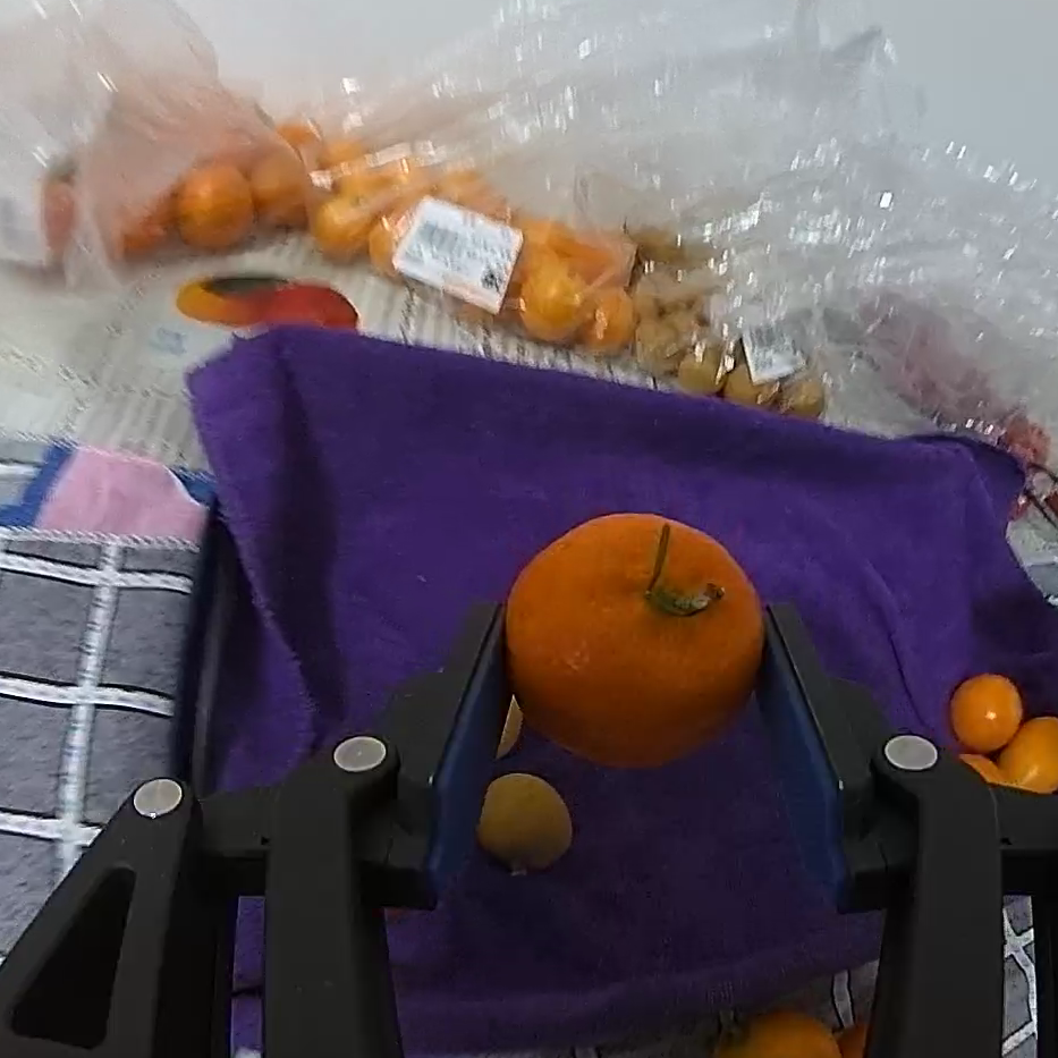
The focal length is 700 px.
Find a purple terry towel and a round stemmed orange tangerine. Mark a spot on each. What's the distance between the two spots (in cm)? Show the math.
Purple terry towel: at (532, 496), depth: about 24.8 cm
Round stemmed orange tangerine: at (637, 640), depth: about 9.6 cm
Gap in the image plane: about 3.8 cm
Depth gap = 24.8 - 9.6 = 15.2 cm
Distance = sqrt(gap in the image plane^2 + depth gap^2) = sqrt(3.8^2 + 15.2^2) = 15.7 cm
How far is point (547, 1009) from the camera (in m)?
0.108
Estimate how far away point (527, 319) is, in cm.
30.9
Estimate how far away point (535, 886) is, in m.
0.152
